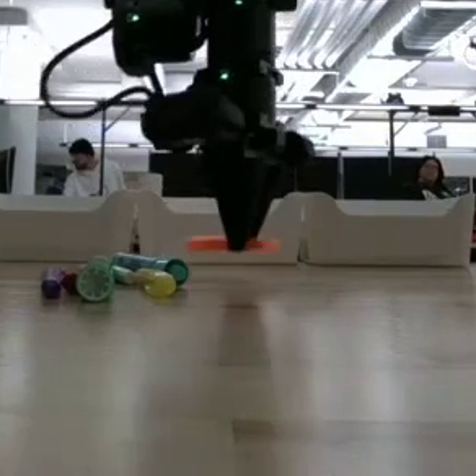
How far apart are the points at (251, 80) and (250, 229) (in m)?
0.115
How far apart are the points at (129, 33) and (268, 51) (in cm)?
11.2
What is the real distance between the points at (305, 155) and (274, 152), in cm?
2.8
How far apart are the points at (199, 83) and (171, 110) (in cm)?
7.7
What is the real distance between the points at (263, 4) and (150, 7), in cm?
8.9
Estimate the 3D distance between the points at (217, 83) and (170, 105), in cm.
4.3
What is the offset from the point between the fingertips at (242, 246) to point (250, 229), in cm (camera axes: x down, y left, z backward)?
-1.5, -0.5, 1.0
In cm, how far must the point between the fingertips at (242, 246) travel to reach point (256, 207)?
3.7
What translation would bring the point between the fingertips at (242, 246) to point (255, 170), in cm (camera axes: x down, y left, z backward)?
-6.1, -0.7, 3.2
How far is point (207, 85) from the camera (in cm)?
42.9
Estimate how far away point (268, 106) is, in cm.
41.5
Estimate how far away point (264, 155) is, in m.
0.437
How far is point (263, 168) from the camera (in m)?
0.402
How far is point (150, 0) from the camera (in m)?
0.429
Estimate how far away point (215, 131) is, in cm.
34.2
